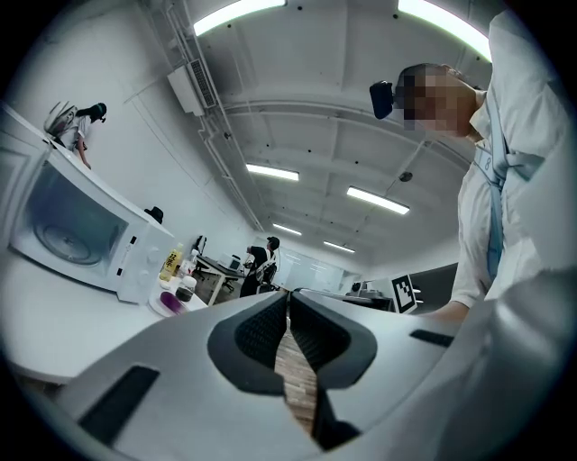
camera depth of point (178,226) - 277.0cm.
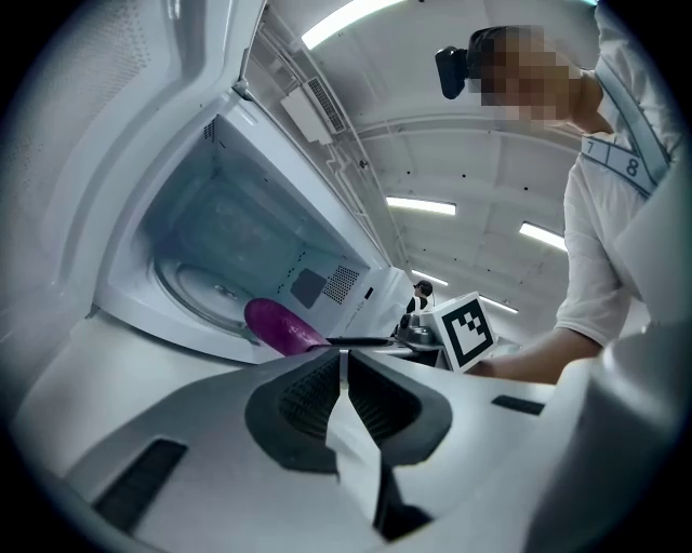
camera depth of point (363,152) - 215.2cm.
